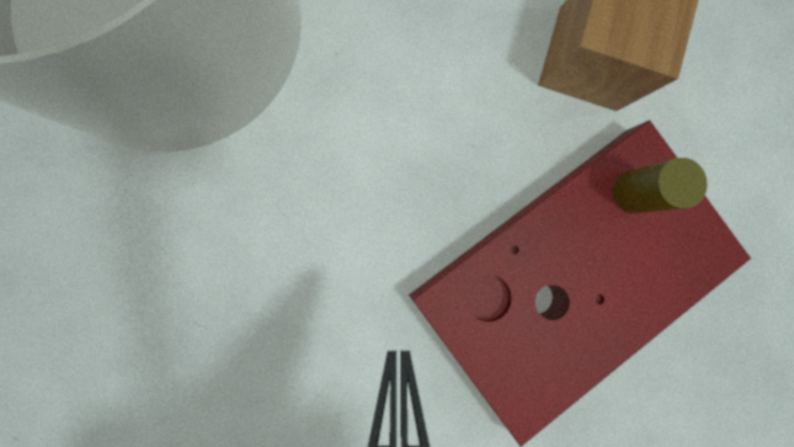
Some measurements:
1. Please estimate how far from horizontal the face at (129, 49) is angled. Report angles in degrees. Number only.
90
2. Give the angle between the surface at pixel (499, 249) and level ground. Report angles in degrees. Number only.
0
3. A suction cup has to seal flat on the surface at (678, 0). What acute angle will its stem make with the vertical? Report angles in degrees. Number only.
0
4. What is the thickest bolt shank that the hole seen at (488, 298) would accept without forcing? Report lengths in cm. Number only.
2
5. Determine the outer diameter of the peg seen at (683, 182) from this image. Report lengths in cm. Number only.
2
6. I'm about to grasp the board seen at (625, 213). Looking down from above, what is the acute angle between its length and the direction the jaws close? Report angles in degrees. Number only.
36
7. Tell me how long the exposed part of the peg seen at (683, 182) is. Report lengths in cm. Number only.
3
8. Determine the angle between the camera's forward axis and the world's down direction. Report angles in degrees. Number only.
5
